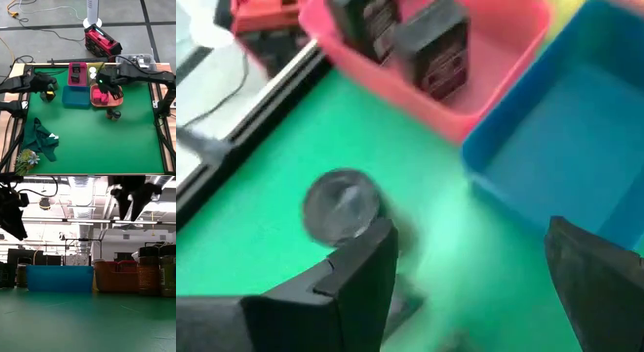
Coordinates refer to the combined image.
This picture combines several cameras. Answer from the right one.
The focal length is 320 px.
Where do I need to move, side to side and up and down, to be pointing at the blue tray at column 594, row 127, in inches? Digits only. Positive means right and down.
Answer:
[5.2, 0.0]
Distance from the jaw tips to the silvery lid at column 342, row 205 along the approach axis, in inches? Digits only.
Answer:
2.5
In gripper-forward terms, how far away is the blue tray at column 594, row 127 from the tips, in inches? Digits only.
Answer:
7.7
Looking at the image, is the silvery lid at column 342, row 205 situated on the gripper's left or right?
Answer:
left
